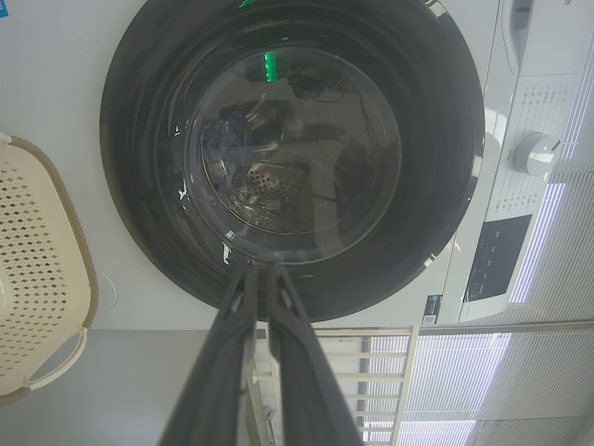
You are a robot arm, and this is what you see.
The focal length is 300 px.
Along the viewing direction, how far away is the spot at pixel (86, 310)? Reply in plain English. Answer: The spot at pixel (86, 310) sits about 0.417 metres away.
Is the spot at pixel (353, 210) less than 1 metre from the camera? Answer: yep
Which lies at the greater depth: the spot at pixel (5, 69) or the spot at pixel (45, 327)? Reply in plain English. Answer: The spot at pixel (45, 327) is further.
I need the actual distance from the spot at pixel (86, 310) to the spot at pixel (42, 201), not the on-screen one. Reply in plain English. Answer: Looks like 0.169 metres.
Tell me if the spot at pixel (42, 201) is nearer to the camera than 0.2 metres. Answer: nope
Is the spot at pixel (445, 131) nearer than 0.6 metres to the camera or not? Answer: yep
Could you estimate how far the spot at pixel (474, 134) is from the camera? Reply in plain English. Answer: It's roughly 0.346 metres from the lens.
